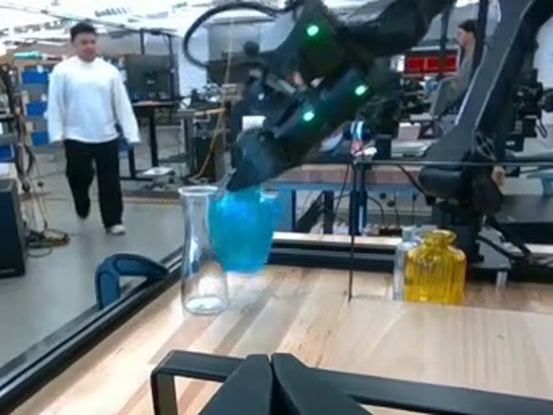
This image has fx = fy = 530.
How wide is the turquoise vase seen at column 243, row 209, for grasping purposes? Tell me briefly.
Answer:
Looks like 3.0 in.
